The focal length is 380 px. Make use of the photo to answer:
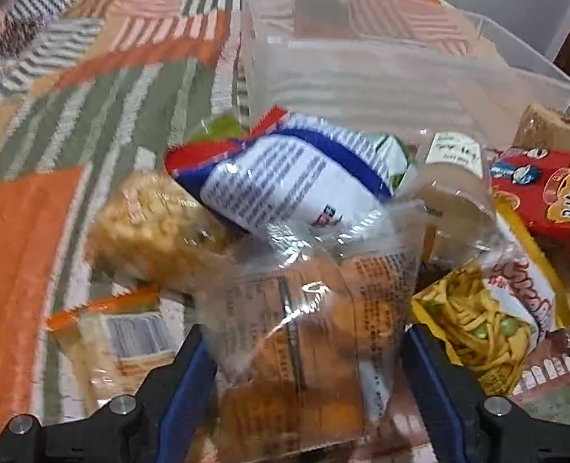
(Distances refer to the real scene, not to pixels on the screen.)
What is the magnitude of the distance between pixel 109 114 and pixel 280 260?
0.21 meters

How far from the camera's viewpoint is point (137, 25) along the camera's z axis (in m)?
0.47

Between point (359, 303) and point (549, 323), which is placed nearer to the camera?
point (359, 303)

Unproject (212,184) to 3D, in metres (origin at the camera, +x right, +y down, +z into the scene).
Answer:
(-0.025, -0.016, 0.124)

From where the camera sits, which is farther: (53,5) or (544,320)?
(53,5)

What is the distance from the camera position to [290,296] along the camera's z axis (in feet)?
0.32

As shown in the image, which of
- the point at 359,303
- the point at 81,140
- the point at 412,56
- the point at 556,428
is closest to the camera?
the point at 556,428

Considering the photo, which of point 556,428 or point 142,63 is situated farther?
point 142,63

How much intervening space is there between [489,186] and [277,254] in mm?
99

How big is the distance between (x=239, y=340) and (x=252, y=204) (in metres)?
0.05

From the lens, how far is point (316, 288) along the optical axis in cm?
9.9

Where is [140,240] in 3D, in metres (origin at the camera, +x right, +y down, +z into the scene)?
(-0.060, 0.004, 0.147)

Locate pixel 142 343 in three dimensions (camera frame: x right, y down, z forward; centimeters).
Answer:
(-5.4, 4.2, 13.0)

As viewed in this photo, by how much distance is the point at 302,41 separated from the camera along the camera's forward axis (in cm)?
17.7

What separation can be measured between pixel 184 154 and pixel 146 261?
0.05m

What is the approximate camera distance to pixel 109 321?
0.422 ft

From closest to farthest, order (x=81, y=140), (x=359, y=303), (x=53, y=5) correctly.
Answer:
1. (x=359, y=303)
2. (x=81, y=140)
3. (x=53, y=5)

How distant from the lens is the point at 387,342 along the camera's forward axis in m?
0.10

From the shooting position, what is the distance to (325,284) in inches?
3.92

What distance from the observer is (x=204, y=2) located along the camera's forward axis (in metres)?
0.52

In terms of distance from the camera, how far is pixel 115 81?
0.902 ft

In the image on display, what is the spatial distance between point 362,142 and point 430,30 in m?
0.25

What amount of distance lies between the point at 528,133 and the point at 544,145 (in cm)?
1.5
